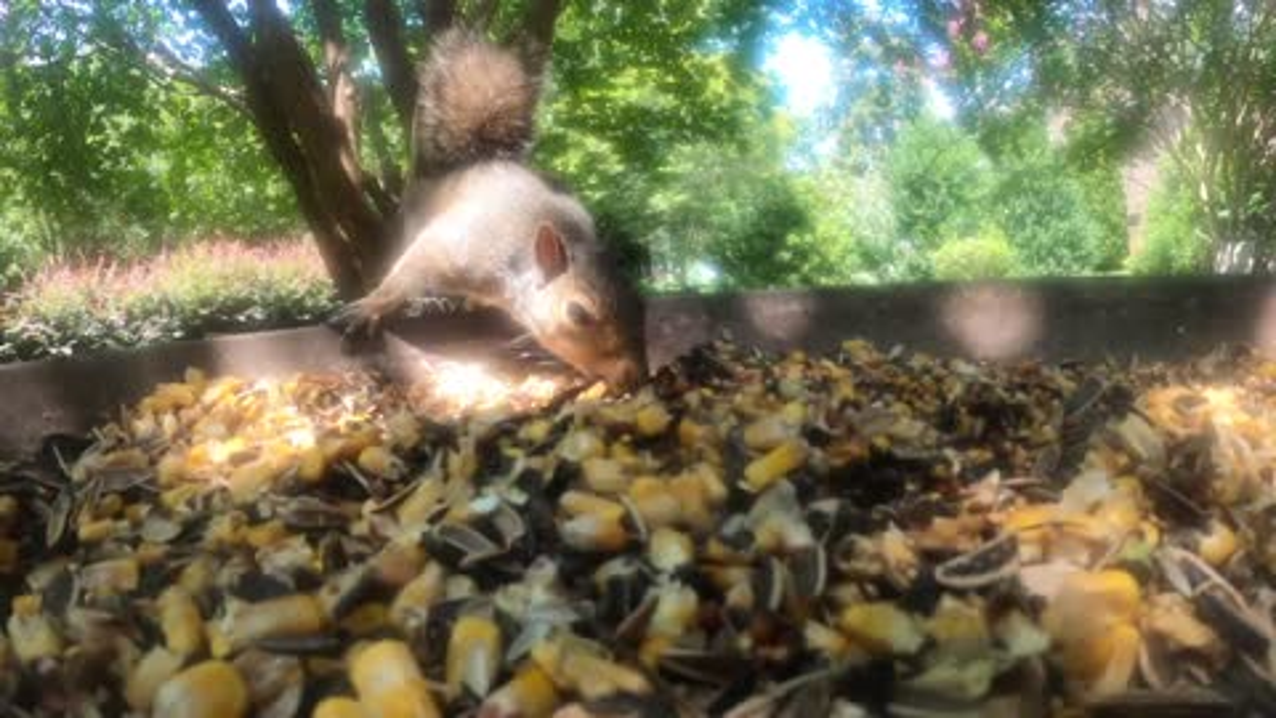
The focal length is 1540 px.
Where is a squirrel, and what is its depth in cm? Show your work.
Position in the image: (503, 222)
Endpoints: (421, 67), (620, 389)
Span in the image = sqrt((620 - 421)**2 + (389 - 67)**2) = 379 px
Actual span ~ 18.0 cm
Depth = focal length * actual span / span in the image = 1540 * 18.0 / 379 = 73.1 cm
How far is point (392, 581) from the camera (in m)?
0.368
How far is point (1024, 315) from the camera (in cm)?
59.6
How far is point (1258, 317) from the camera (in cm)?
59.9
